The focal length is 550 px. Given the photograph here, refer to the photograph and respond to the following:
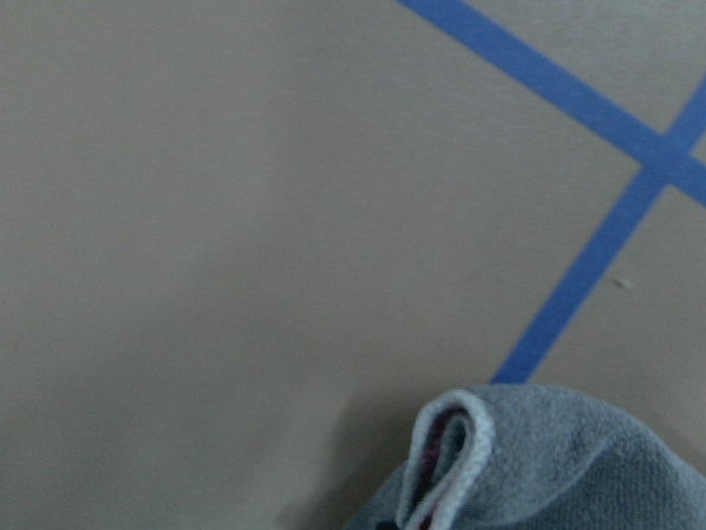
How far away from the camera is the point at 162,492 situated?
0.180m

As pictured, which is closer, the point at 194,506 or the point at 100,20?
the point at 100,20

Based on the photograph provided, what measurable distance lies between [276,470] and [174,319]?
0.193 ft

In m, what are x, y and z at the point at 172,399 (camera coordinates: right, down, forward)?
(-0.057, 0.043, 0.175)

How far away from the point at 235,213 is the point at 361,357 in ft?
0.194

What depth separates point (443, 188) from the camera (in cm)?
16.4

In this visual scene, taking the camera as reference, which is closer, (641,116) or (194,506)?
(641,116)

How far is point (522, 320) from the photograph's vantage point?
16.9 cm

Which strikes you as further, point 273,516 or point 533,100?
point 273,516

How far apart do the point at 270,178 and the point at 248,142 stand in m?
0.013

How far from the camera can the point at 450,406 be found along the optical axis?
15.4 cm

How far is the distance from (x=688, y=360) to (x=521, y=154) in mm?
84

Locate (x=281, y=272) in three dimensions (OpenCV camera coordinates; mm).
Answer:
(-22, 2, 168)

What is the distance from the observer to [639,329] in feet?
0.554

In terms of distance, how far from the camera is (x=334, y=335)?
171mm

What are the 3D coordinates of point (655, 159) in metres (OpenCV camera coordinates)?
(0.091, -0.031, 0.161)

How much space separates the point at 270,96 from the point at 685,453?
6.78 inches

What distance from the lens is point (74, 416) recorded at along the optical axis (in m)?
0.176

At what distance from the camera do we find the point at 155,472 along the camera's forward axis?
17.9 cm

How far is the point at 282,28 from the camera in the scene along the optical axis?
0.158 metres

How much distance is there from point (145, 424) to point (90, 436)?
0.061 ft
